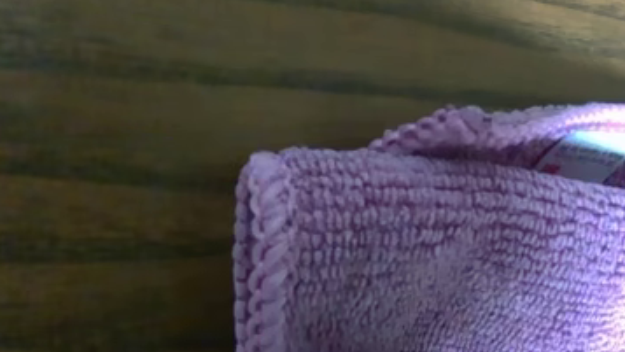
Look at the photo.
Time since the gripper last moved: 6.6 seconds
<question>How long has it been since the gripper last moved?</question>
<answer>6.6 seconds</answer>
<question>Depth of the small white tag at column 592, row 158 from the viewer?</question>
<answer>approximately 4.0 inches</answer>
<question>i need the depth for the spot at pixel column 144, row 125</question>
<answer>approximately 3.1 inches</answer>
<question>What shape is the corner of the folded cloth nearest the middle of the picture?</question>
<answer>It is roughly a right angle with a slightly rounded tip.</answer>
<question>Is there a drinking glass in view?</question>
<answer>No, there isn't.</answer>
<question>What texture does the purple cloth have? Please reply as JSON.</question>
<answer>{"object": "purple cloth", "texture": "looped, ribbed terry-like"}</answer>
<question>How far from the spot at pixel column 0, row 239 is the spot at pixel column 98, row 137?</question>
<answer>approximately 0.6 inches</answer>
